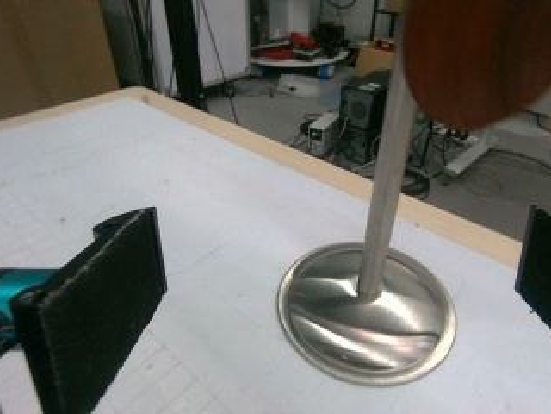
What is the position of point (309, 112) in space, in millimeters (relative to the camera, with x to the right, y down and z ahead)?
(217, -595, 2364)

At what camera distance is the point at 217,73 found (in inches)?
97.16

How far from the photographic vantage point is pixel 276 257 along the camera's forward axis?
35.4cm

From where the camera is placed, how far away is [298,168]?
0.50 metres

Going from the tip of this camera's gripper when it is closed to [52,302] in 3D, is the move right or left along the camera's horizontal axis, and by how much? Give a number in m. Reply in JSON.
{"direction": "left", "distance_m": 0.049}

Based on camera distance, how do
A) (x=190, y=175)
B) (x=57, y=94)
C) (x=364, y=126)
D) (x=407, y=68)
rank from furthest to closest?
(x=57, y=94), (x=364, y=126), (x=190, y=175), (x=407, y=68)

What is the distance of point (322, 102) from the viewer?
2.52 metres

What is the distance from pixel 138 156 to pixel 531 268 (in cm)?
52.4

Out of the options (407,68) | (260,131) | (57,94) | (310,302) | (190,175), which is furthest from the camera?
(260,131)

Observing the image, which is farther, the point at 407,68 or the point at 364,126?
the point at 364,126

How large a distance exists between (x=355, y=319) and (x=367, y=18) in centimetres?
343.3

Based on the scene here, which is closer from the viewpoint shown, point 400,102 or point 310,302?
point 400,102

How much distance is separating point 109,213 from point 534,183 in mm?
1811

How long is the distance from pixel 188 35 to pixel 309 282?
1377 mm

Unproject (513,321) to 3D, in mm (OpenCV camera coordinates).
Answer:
(190, 91, 283)

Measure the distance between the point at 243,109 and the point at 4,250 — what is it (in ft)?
7.02

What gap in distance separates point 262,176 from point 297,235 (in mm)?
126

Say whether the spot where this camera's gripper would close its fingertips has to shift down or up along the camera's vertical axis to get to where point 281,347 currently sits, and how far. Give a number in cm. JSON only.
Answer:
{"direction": "down", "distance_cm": 9.5}

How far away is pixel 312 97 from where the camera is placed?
8.528 feet

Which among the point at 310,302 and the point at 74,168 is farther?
the point at 74,168

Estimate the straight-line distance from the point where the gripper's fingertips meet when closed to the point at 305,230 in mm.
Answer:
276

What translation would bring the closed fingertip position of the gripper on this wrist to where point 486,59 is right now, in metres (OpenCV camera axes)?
(0.091, -0.083, 0.070)

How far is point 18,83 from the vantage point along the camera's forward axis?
1.71m

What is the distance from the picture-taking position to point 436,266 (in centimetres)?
33.7

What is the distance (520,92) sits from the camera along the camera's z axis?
18.8cm

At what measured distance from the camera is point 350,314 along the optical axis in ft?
0.93

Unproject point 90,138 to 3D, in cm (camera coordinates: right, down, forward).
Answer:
(-27.9, -10.3, 58.2)
